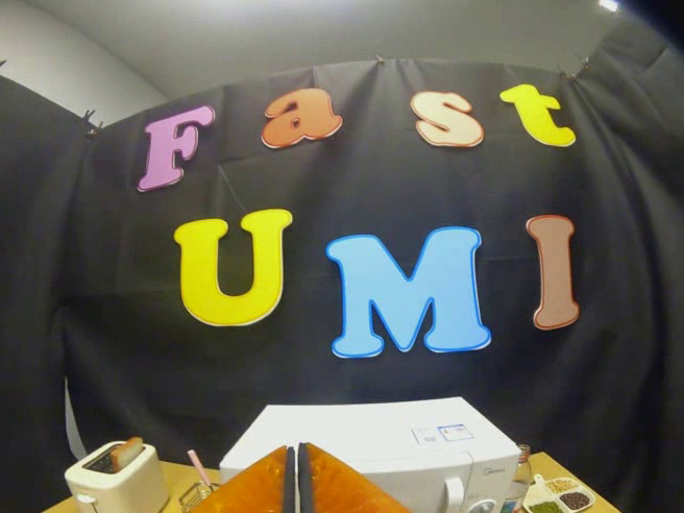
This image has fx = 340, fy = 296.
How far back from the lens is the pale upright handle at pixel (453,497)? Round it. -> Roughly 30 cm.
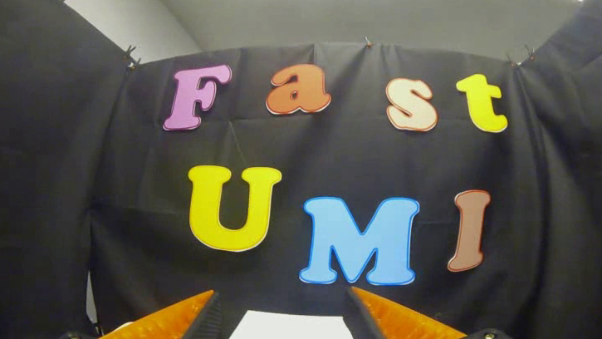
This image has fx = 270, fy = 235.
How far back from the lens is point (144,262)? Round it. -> Roughly 76 cm.
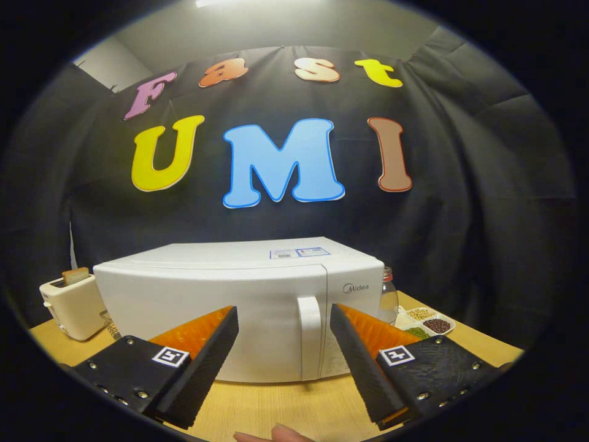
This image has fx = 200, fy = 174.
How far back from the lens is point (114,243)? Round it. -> Roughly 52 cm.
